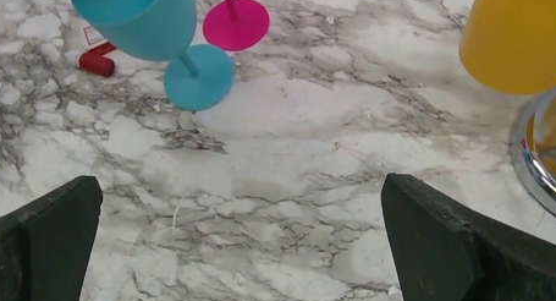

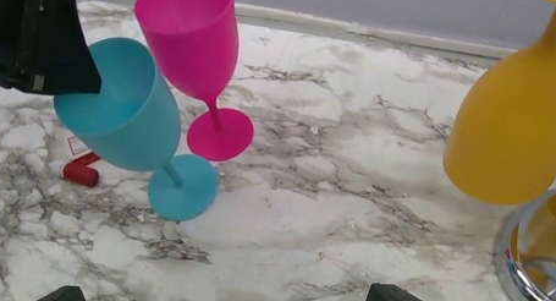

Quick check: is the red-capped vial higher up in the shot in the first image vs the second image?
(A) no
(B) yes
B
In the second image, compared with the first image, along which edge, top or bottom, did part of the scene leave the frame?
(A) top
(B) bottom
B
